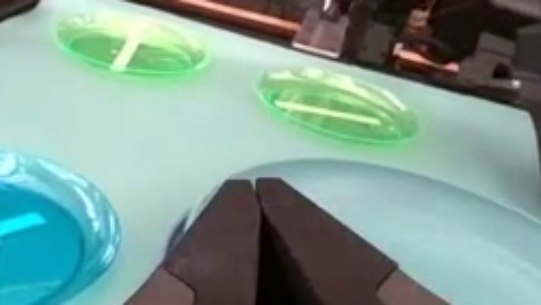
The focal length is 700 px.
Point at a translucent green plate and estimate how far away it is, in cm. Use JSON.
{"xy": [342, 109], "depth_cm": 63.5}
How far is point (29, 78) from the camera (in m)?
0.58
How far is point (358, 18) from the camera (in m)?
0.75
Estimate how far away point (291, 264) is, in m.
0.08
